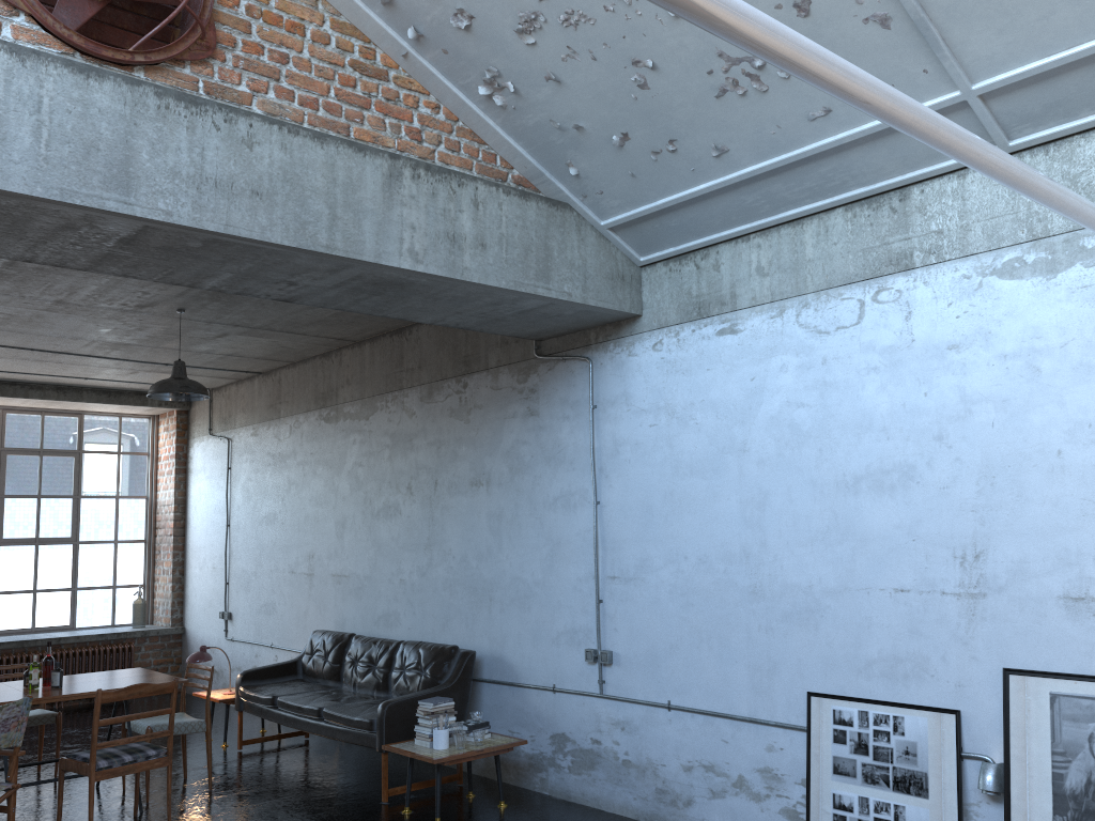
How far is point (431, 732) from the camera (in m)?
6.788
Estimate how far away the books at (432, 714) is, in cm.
682.8
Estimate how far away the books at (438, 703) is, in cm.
684.2
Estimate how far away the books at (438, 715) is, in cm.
683.1
